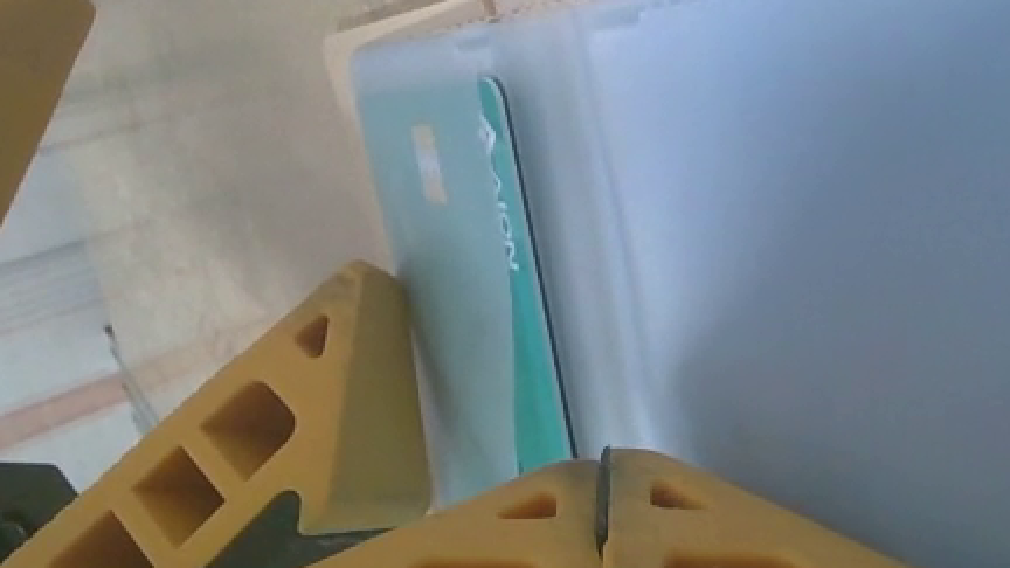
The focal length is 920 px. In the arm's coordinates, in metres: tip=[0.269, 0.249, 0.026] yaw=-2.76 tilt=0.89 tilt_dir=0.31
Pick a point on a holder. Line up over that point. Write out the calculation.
Holder: at (912, 197)
Spot straight below the gripper: (698, 446)
Gap right in the picture: about 0.022 m
Gap up in the picture: about 0.038 m
Picture right, in the arm's axes = (cos(yaw), sin(yaw)) = (cos(-2.76), sin(-2.76)) = (-0.928, -0.372)
Picture up, in the arm's axes = (-sin(yaw), cos(yaw)) = (0.372, -0.928)
Move = gap right * picture right + gap up * picture up = 0.022 * (-0.928, -0.372) + 0.038 * (0.372, -0.928) = (-0.006, -0.043) m
Goal = tip + move = (0.269, 0.249) + (-0.006, -0.043) = (0.263, 0.206) m
Distance to move = sqrt((-0.006)^2 + (-0.043)^2) = 0.043 m
Lined up before the move (within 0.02 m)? 0.043 >= 0.02, so no
